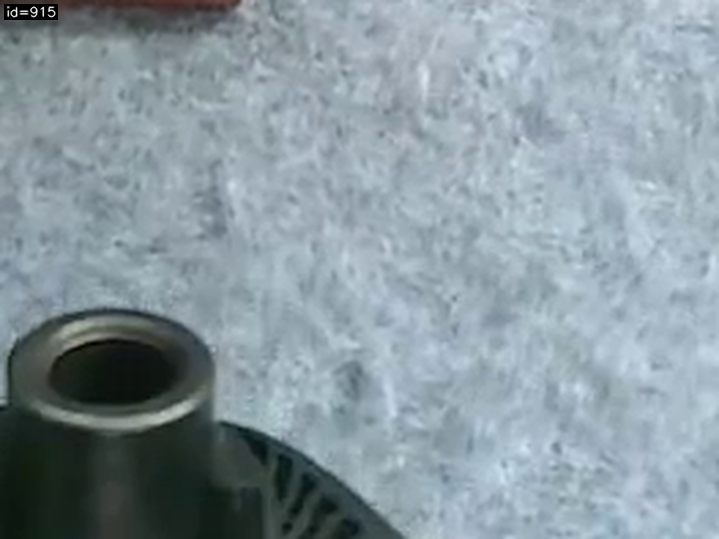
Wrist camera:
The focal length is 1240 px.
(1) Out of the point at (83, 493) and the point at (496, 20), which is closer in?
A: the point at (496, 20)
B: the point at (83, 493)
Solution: B
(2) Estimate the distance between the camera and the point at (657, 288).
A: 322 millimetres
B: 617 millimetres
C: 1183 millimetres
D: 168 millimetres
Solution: D
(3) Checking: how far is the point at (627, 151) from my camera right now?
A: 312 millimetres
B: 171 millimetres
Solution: B
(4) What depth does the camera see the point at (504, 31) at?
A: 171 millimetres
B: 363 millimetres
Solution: A
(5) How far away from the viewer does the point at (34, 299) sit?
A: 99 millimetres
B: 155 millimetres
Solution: B
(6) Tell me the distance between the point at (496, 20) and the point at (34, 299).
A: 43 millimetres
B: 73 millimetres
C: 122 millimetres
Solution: B
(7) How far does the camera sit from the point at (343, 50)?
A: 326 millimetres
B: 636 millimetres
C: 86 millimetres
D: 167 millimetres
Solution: D
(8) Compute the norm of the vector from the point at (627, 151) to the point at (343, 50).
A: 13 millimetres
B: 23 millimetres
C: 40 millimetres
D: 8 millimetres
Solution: C
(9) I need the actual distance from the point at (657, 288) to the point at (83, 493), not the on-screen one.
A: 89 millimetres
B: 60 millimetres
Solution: A
